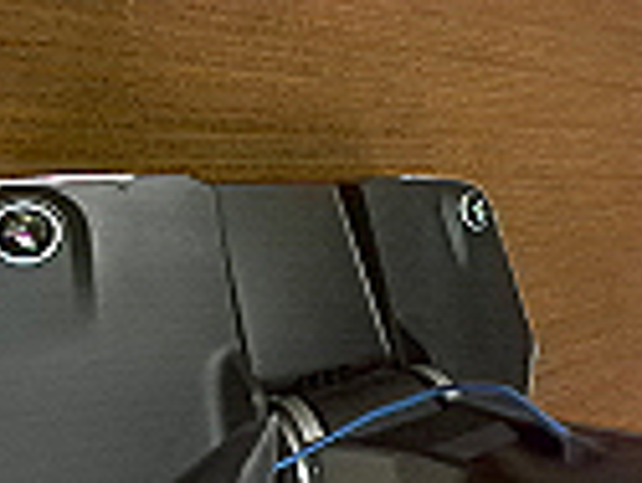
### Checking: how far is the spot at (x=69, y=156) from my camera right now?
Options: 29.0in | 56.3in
29.0in

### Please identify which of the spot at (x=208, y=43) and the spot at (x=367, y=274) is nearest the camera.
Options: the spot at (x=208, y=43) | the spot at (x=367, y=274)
the spot at (x=367, y=274)

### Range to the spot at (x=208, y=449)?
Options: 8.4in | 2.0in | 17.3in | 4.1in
17.3in

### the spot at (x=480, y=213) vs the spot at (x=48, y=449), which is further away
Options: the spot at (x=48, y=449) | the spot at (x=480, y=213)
the spot at (x=480, y=213)

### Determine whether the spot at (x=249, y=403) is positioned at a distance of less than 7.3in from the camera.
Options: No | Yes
No

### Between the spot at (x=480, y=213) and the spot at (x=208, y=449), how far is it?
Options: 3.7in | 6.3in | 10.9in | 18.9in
18.9in

